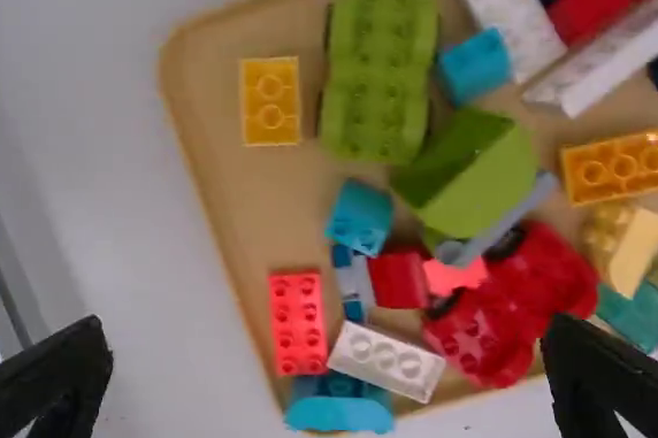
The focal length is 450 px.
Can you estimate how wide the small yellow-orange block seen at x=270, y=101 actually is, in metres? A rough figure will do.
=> Probably around 0.03 metres.
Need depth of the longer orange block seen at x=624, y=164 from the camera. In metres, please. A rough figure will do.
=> Its depth is about 0.24 metres.
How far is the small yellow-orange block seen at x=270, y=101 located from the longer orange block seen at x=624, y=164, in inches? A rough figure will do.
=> That's roughly 8 inches.
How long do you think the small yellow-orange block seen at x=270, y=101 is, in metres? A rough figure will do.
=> That's around 0.05 metres.
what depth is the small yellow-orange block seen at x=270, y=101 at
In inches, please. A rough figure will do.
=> It's 10 inches away.
